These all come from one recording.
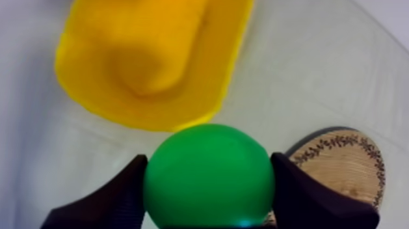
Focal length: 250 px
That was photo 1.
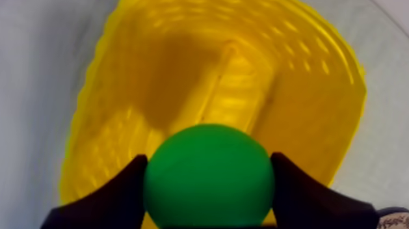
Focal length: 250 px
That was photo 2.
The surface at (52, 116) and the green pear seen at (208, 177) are 23 centimetres apart.
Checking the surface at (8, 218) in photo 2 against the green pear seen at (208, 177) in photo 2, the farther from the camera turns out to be the surface at (8, 218) in photo 2.
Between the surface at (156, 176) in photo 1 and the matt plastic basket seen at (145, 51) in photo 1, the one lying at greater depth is the matt plastic basket seen at (145, 51) in photo 1.
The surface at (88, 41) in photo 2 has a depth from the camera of 24 centimetres.
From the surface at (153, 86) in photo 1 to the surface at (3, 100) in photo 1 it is 28 centimetres.
